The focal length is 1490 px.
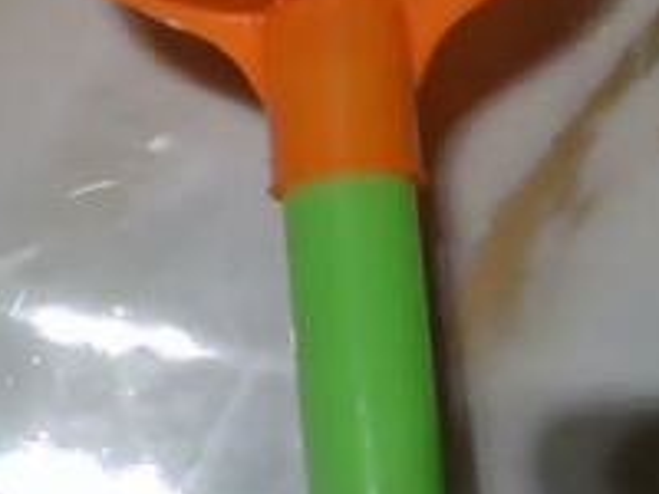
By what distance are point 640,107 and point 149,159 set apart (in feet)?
0.30

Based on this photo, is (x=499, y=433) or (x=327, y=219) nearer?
(x=327, y=219)

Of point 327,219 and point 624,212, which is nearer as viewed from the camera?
point 327,219

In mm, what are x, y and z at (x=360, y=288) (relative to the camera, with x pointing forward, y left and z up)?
(197, -4, -5)

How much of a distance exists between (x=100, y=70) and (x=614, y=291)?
104 mm

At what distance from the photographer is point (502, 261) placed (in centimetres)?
28.2

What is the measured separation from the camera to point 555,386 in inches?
11.00

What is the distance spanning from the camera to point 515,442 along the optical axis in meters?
0.28

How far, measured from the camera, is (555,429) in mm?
278

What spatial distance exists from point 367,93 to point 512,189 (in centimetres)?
8.7

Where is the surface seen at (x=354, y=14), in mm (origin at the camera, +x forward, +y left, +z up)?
(204, -3, 31)

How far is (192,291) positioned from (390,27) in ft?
0.30

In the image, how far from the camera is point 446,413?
279 mm

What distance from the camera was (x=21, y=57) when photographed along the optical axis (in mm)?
286

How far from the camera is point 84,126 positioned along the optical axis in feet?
0.93

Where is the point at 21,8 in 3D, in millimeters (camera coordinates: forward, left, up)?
(287, 60, 47)

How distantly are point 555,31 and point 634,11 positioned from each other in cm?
1.5

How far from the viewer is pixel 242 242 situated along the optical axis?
282 millimetres

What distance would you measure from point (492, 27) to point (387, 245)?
0.331 feet

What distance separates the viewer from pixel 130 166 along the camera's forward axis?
28.4cm
